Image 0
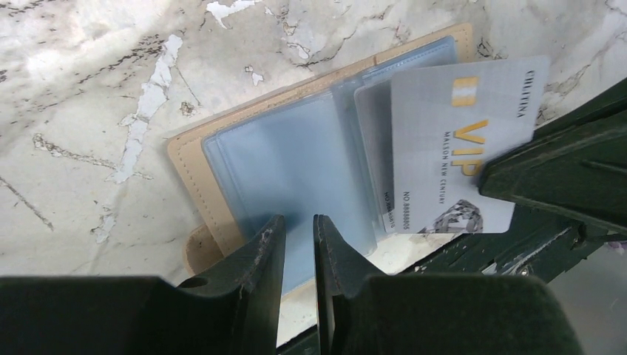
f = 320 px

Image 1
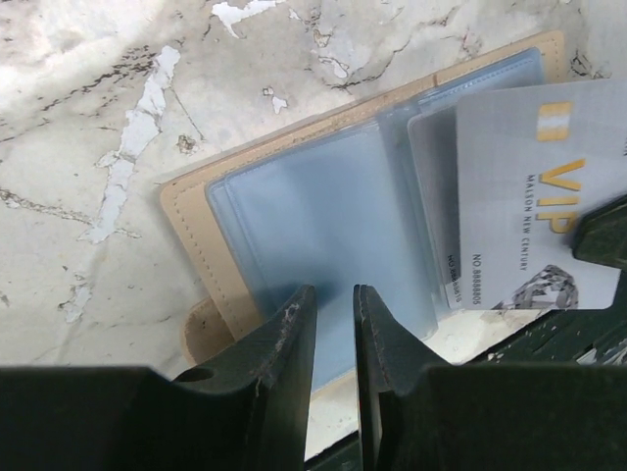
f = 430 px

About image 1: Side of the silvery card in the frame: right.
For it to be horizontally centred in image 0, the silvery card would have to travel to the left.
